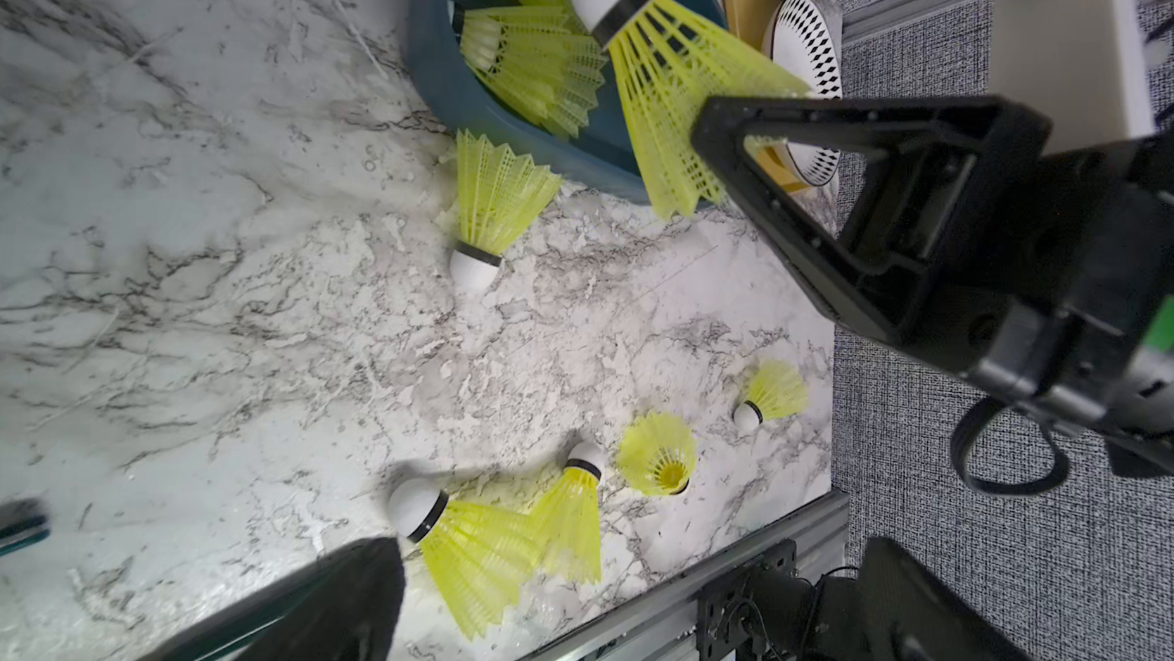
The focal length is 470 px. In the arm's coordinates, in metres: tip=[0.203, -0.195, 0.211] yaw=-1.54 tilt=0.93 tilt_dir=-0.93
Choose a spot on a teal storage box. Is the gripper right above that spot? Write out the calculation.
Teal storage box: at (438, 44)
Going straight down, the gripper lands at: (318, 407)
Gap right in the picture ≈ 0.032 m
Gap up in the picture ≈ 0.157 m
Picture right, in the arm's axes = (cos(yaw), sin(yaw)) = (cos(-1.54), sin(-1.54)) = (0.031, -1.000)
Picture up, in the arm's axes = (-sin(yaw), cos(yaw)) = (1.000, 0.031)
Move = gap right × picture right + gap up × picture up = 0.032 × (0.031, -1.000) + 0.157 × (1.000, 0.031) = (0.158, -0.027) m
Target = tip + move = (0.203, -0.195) + (0.158, -0.027) = (0.361, -0.222) m
Distance to move = √(0.158² + (-0.027)²) = 0.160 m
Lined up (within 0.02 m)? 0.160 ≥ 0.02, so no
